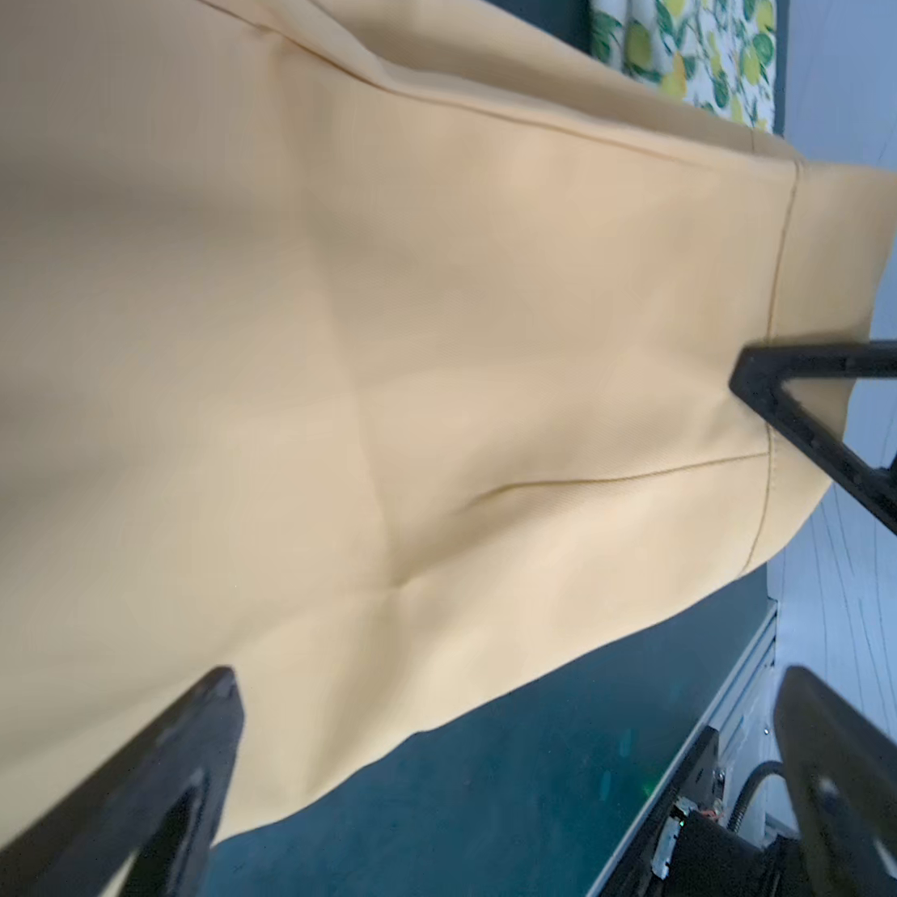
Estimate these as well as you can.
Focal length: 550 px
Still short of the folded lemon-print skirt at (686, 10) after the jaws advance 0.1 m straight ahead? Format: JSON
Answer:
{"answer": true}
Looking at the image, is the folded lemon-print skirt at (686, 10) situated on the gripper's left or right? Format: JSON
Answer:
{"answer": "right"}
